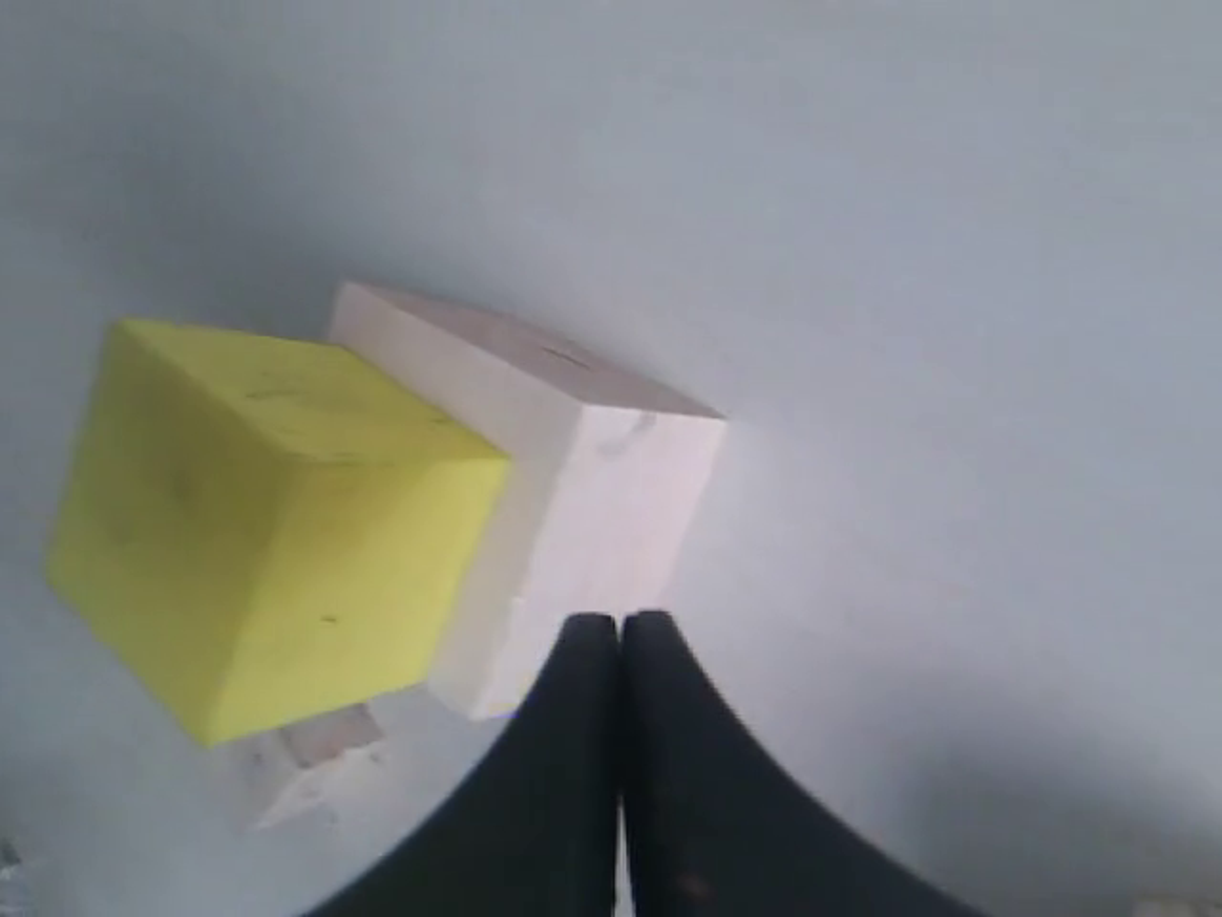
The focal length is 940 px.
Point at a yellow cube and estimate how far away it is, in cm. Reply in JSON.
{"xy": [273, 514], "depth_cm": 16.2}
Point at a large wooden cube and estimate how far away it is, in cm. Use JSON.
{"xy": [613, 453], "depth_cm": 22.1}
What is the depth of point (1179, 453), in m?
0.219
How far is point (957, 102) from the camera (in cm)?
24.6
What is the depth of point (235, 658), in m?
0.166
